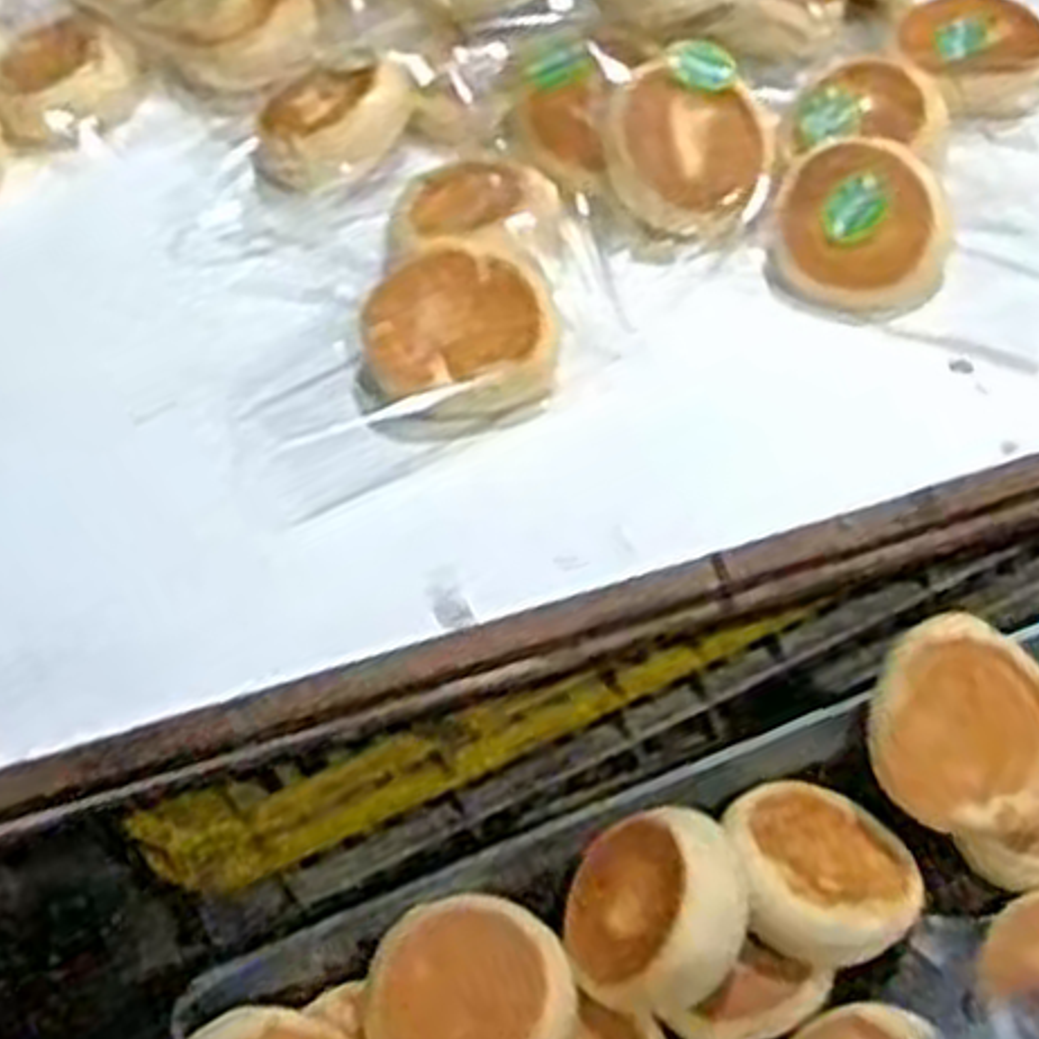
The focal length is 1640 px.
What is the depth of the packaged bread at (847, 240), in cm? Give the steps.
Opposite edges: (766, 233), (951, 234)
Physical size ~ 9.6 cm
Size in pixels = sqrt((951 - 766)**2 + (234 - 233)**2) = 185 px
Depth = focal length * physical size / size in pixels = 1640 * 9.6 / 185 = 85.1 cm
